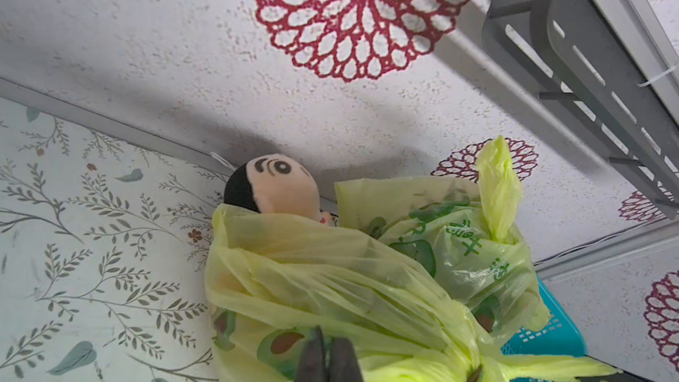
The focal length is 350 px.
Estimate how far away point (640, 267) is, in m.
0.735
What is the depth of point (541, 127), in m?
0.477
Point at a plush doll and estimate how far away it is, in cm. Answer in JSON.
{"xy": [275, 185], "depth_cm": 38.7}
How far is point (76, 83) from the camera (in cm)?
32.1
